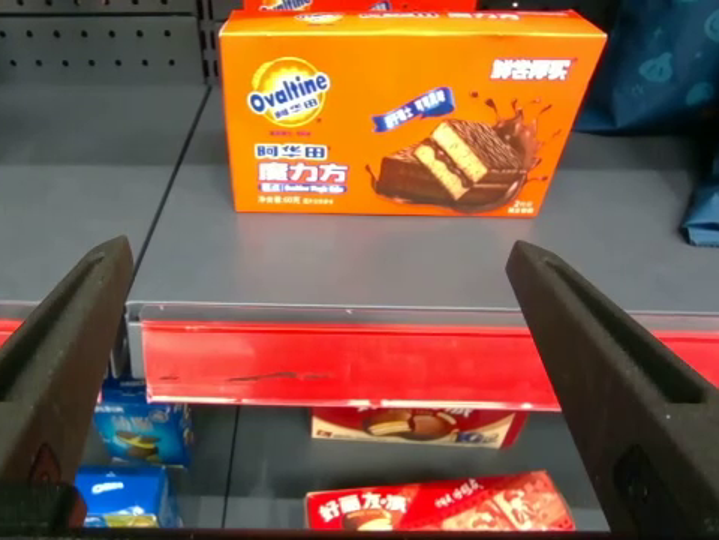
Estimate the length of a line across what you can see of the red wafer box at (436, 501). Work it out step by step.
True size ~ 25.2 cm
Endpoints: (306, 501), (563, 501)
Apparent size = 563 - 306 = 257 px
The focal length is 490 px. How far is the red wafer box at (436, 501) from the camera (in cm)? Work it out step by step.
Distance = focal length * true size / apparent size = 490 * 25.2 / 257 = 48.0 cm
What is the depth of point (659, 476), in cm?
7.1
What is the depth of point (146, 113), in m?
0.41
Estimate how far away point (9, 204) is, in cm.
30.7
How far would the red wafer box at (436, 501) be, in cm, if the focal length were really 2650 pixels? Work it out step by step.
Distance = focal length * true size / apparent size = 2650 * 25.2 / 257 = 259.8 cm
